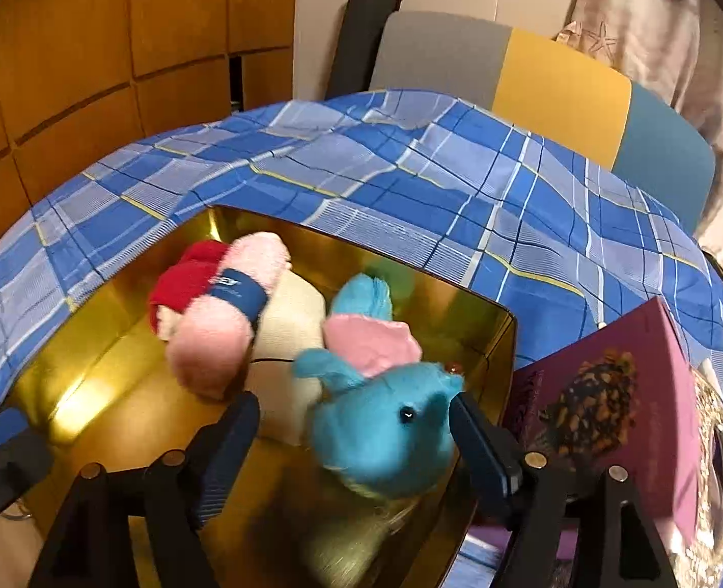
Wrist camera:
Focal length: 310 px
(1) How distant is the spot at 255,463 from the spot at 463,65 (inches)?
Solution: Roughly 38.1 inches
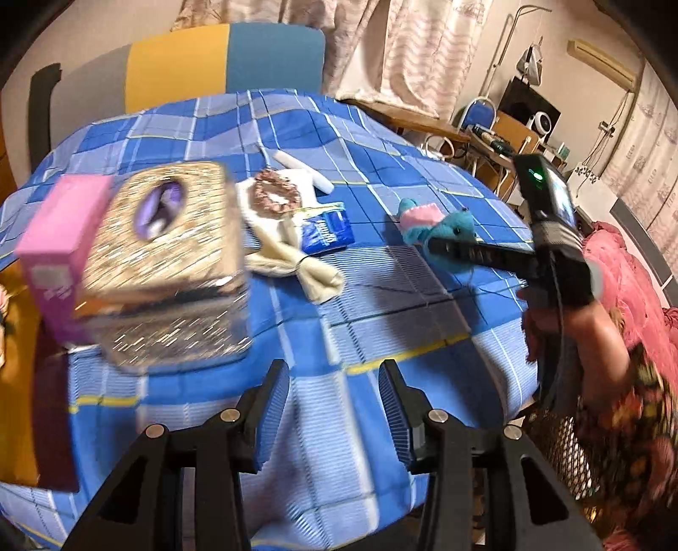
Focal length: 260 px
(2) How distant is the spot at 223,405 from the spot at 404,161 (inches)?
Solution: Roughly 23.4 inches
